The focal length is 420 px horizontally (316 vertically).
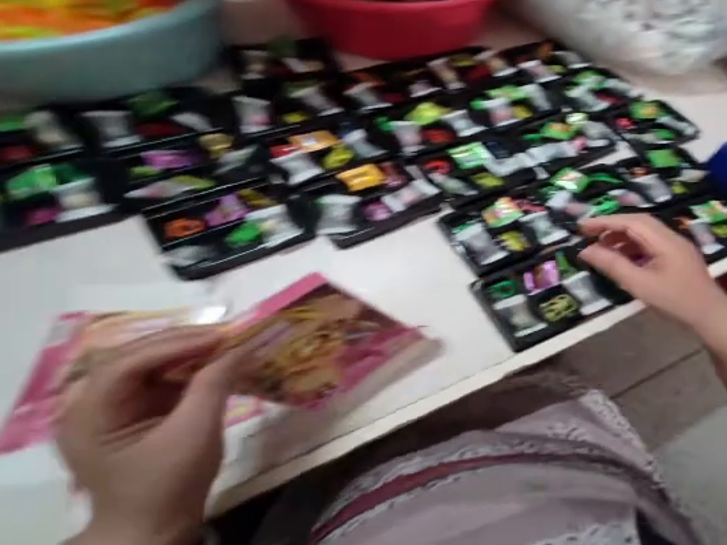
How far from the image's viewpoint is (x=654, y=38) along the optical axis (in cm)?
44.3

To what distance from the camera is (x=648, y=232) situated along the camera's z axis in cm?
24.4

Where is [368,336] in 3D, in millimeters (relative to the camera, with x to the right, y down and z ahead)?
(6, 59, 339)

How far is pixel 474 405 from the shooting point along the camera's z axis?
45.9 cm

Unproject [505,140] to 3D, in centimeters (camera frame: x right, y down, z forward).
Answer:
(15.3, -20.7, 47.4)

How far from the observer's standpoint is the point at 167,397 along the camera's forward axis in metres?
0.308

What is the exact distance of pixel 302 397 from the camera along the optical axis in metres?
0.363

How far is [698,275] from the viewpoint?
0.232 m

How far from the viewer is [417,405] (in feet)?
1.232

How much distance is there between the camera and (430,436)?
17.12 inches

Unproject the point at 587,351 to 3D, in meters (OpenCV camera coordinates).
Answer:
(0.509, 0.268, 0.953)

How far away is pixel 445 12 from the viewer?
489 mm
